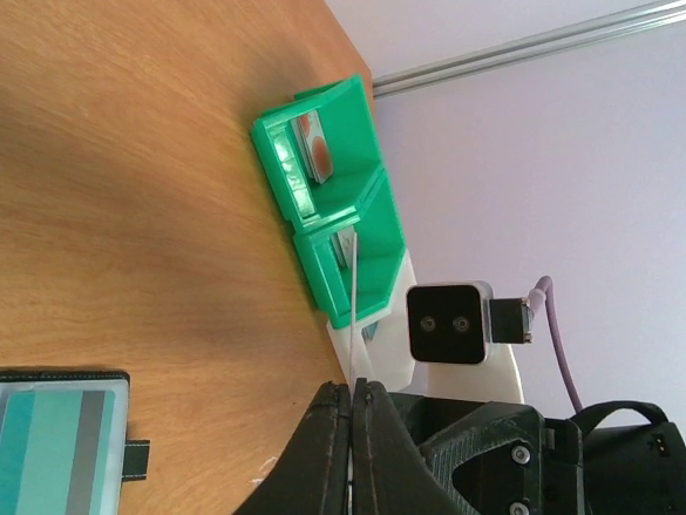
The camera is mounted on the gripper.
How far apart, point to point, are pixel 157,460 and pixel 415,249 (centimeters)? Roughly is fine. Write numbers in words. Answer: Fifty-nine centimetres.
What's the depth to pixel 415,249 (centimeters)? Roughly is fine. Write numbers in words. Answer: Eighty-two centimetres.
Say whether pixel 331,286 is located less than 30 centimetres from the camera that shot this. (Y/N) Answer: N.
